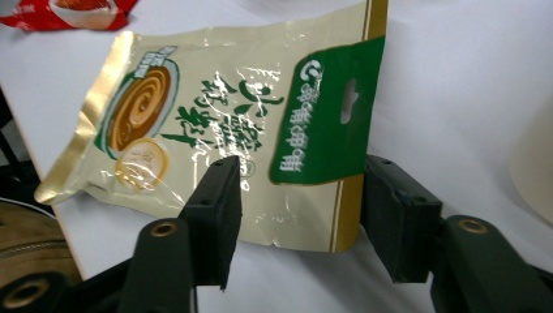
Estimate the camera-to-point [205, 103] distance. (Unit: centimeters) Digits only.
15.4
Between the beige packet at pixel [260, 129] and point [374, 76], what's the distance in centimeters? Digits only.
6.0
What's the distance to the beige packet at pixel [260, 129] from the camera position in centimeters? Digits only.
14.3
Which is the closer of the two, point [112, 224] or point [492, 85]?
point [492, 85]
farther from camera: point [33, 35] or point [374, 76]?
point [33, 35]
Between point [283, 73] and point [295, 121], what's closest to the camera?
point [295, 121]
